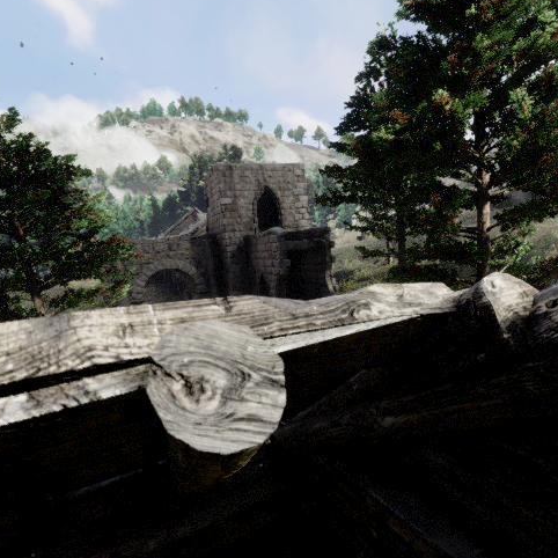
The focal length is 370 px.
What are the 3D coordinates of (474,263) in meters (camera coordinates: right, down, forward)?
(3.79, -0.29, 6.93)

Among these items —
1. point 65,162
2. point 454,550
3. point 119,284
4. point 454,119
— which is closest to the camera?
point 454,550

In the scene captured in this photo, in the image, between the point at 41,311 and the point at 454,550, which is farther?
the point at 41,311

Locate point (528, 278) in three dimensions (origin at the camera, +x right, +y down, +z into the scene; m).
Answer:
(5.35, 0.00, 7.55)

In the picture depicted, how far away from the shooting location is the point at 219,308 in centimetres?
91

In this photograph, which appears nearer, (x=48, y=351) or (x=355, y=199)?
(x=48, y=351)

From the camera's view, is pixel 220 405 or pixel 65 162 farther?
pixel 65 162

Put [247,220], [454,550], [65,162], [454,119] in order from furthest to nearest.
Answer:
[247,220], [65,162], [454,119], [454,550]

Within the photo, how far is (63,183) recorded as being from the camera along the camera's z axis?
11421mm

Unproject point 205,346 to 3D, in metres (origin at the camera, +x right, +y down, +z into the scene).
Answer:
(-0.15, 0.15, 0.80)

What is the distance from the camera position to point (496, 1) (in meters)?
5.39

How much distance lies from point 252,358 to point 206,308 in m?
0.18

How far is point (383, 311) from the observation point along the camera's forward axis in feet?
3.38

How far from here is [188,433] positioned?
0.68m

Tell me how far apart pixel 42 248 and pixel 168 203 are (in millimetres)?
55527

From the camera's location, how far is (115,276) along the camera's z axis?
13.1 meters

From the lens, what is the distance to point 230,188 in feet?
78.0

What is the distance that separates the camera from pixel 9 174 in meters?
10.2

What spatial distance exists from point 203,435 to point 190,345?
0.62ft

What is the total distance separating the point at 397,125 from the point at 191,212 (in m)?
43.5

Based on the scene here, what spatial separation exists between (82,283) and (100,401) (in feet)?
154

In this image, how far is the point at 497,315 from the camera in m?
1.01

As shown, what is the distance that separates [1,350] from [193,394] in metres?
0.36
